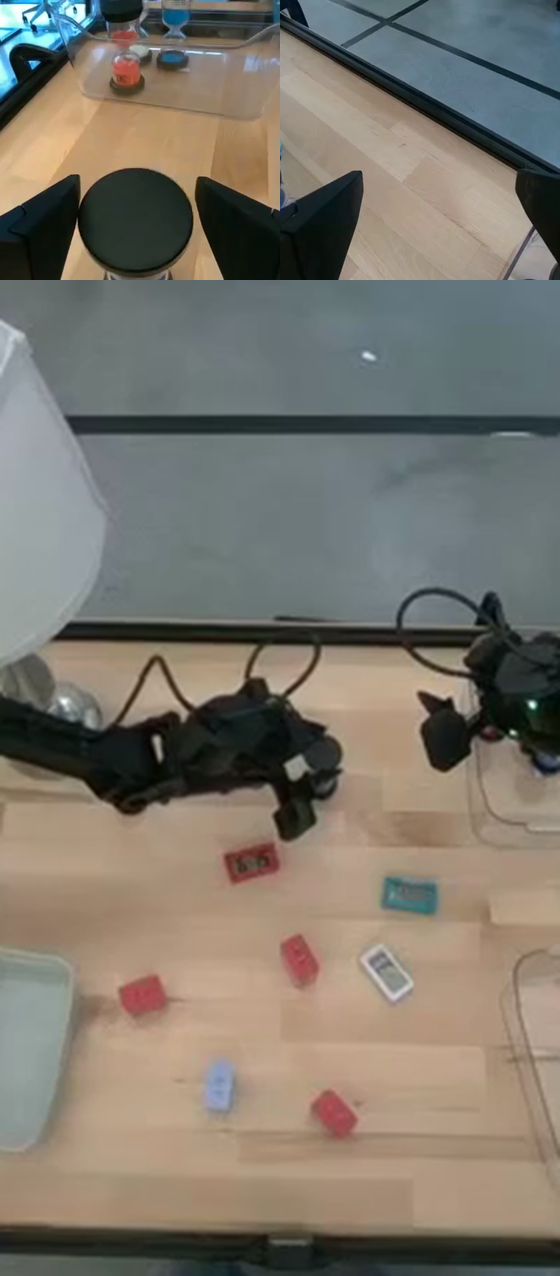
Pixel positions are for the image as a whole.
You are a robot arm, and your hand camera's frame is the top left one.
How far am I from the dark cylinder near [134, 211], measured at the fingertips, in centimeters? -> 1.4 centimeters
